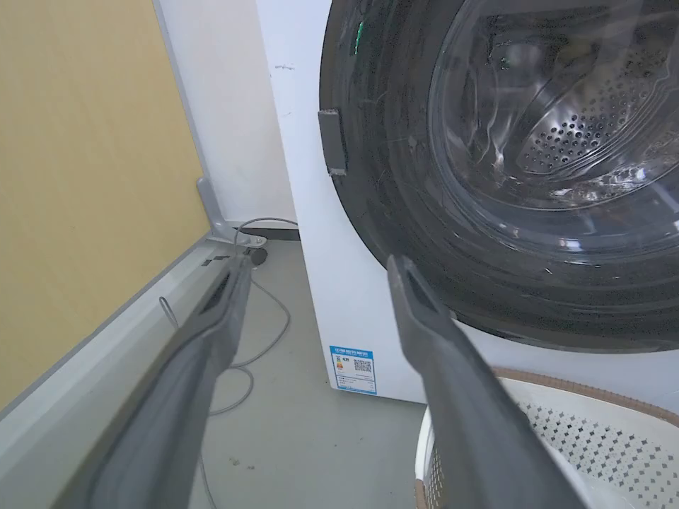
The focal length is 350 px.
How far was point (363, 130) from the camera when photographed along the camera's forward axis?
317mm

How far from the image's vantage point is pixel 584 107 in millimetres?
317

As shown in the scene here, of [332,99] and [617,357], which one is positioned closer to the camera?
[332,99]

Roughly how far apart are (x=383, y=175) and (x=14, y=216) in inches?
26.72

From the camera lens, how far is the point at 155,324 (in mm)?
888

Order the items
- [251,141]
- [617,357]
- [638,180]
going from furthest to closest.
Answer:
[251,141] → [617,357] → [638,180]

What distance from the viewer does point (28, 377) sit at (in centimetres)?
63.7

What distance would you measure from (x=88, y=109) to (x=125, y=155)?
125 mm

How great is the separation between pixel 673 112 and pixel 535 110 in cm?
11.2

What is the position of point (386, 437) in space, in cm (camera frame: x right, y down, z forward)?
(7.5, 29.6, 56.4)

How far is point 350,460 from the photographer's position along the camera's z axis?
542 mm

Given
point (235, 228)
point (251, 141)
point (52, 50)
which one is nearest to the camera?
point (52, 50)

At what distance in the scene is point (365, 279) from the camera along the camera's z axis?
45.0 centimetres

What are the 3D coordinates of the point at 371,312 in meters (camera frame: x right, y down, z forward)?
(0.044, 0.081, 0.481)

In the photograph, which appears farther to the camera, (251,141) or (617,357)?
(251,141)

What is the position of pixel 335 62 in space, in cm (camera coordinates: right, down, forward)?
(-0.3, -16.3, 28.7)

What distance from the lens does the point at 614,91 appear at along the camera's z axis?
30.2 centimetres

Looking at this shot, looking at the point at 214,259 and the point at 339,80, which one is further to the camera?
the point at 214,259

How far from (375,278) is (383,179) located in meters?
0.147

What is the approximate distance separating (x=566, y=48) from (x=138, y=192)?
2.874 feet

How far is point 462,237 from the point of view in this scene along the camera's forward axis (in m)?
0.363

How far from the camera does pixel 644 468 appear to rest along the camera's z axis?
0.419 meters

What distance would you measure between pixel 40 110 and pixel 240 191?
1.796 feet
